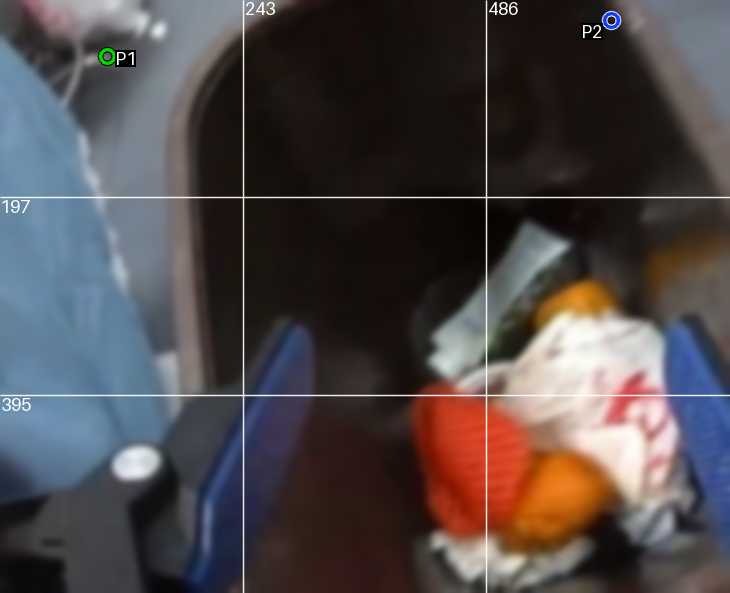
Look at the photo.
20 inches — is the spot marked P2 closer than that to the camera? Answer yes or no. Yes
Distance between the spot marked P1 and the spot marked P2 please 45.1 inches
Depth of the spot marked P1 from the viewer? 45.7 inches
